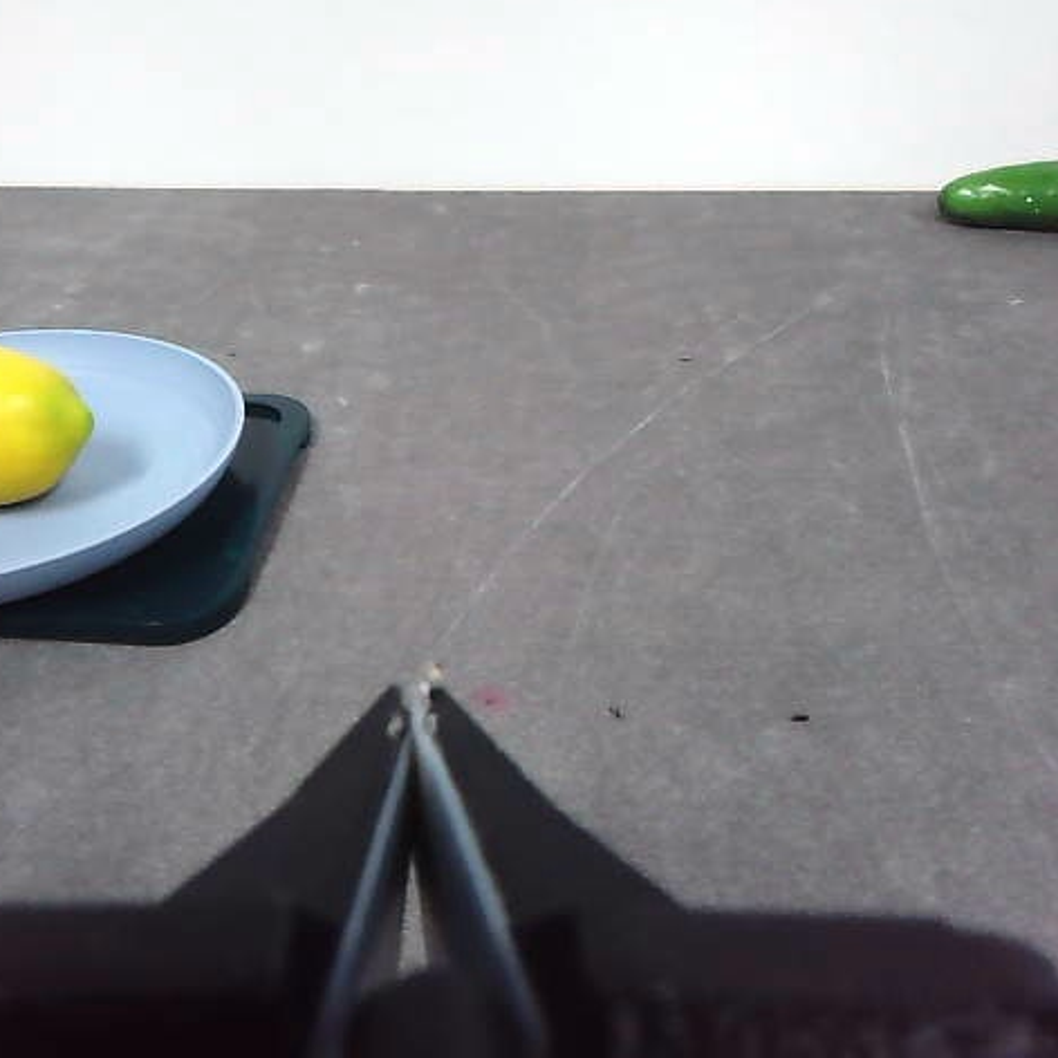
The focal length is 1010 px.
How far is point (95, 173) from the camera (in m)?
0.740
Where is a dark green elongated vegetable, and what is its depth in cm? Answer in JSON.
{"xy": [1029, 196], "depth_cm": 61.0}
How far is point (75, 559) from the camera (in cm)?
31.7
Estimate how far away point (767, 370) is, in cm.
47.9
